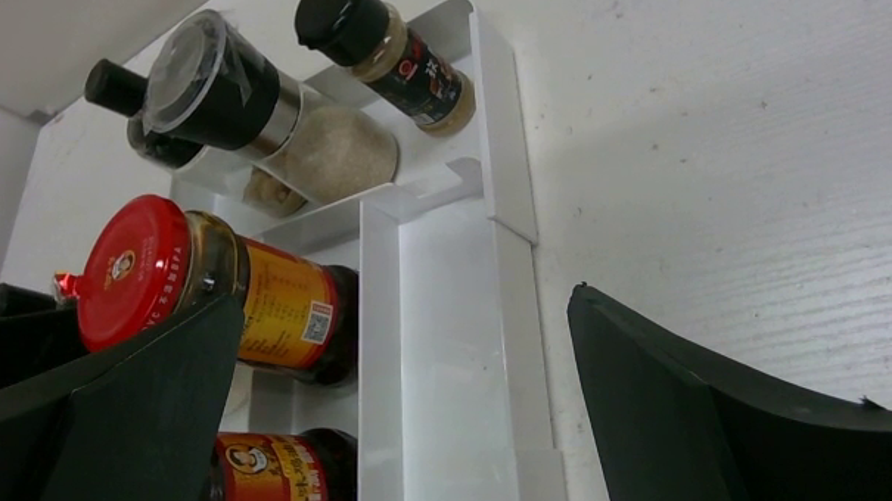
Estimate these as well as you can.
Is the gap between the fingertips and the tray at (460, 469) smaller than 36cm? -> Yes.
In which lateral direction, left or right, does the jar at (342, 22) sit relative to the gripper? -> left
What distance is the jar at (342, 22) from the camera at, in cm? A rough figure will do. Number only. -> 25
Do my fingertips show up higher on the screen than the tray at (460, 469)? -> Yes.
